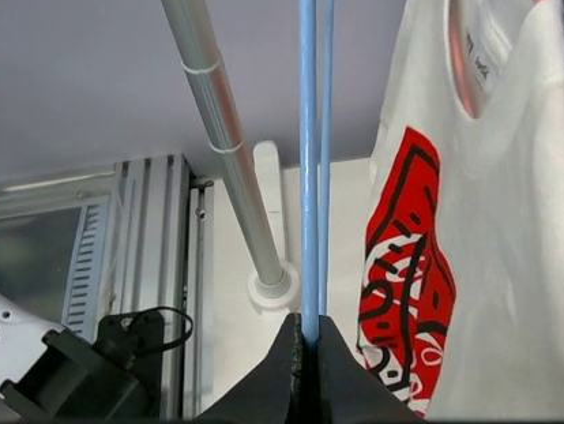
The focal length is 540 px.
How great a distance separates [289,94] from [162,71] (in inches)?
5.39

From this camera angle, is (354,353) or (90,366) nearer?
(90,366)

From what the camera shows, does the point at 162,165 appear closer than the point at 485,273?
No

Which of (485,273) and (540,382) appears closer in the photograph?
(540,382)

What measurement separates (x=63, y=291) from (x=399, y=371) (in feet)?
1.299

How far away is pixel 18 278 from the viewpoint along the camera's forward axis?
64.0 centimetres

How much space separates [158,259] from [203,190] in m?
0.113

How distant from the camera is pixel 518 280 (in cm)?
14.9

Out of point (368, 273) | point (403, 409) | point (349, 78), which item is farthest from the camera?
point (349, 78)

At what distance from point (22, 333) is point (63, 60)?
11.49 inches

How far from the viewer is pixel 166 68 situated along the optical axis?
579mm

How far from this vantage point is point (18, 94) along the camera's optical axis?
0.606 m

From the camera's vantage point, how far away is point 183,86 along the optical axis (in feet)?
1.968

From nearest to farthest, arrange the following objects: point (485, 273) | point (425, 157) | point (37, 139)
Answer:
point (485, 273) < point (425, 157) < point (37, 139)

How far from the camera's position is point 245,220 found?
1.377 feet

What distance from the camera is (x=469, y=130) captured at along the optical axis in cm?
22.4

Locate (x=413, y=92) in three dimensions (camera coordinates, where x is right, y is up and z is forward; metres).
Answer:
(0.098, 0.088, 0.396)

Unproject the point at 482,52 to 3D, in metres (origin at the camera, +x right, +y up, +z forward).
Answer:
(0.085, 0.067, 0.225)

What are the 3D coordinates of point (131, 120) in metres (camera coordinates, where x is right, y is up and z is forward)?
(-0.174, 0.105, 0.644)

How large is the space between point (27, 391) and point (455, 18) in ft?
1.259

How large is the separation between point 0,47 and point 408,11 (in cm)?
40.0

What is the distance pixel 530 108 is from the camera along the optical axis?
0.145 meters

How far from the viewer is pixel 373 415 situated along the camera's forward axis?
0.076 m
